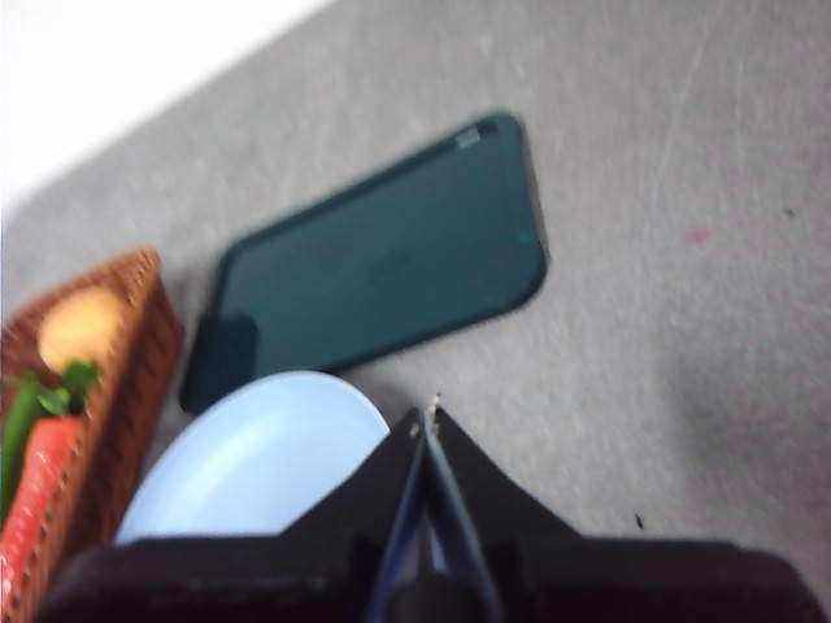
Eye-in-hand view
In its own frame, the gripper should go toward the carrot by 0.241m left and 0.148m down.
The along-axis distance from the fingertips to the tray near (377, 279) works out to 0.247m.
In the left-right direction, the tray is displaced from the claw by 0.031m left.
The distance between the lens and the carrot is 0.367m.
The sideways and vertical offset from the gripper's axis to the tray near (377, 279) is 0.031m left and 0.044m down.
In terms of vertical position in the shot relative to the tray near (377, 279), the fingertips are further down.
